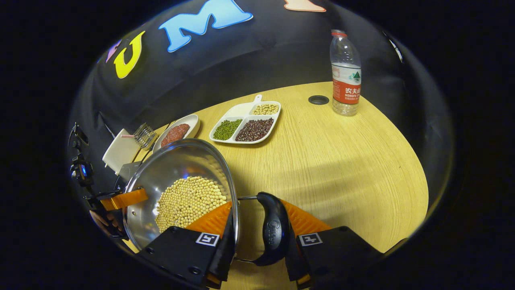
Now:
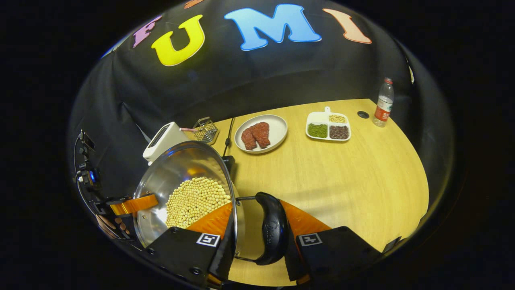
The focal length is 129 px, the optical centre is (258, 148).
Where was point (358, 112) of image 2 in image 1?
[310, 98]
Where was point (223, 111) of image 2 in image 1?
[164, 115]
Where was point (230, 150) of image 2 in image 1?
hidden
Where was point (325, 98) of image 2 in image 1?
[269, 85]
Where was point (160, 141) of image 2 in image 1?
[109, 148]
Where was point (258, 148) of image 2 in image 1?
hidden
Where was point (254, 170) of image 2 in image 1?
hidden
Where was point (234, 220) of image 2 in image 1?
on the gripper
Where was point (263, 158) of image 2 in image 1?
hidden
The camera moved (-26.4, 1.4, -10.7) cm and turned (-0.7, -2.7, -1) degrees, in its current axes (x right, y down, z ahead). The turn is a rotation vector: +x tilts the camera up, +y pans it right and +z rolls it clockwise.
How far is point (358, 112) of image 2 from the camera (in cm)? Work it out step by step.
Match in image 1: (310, 98)
Lens distortion: too large to triangulate
Depth ≈ 41.3 cm
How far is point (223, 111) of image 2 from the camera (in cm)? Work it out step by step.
Match in image 1: (164, 115)
Lens distortion: too large to triangulate
Depth ≈ 64.6 cm
